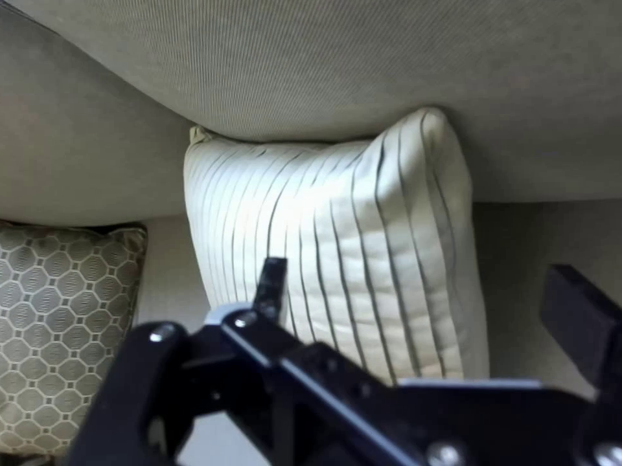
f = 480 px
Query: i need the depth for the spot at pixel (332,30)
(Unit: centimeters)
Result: 21.3 cm
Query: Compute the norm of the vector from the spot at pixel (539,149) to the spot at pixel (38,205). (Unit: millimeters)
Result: 677 mm
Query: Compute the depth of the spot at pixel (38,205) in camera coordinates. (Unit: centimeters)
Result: 69.8 cm
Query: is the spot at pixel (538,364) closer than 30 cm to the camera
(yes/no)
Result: no
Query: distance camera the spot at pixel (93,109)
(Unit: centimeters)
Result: 42.3 cm
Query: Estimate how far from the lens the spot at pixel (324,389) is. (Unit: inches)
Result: 3.3 in
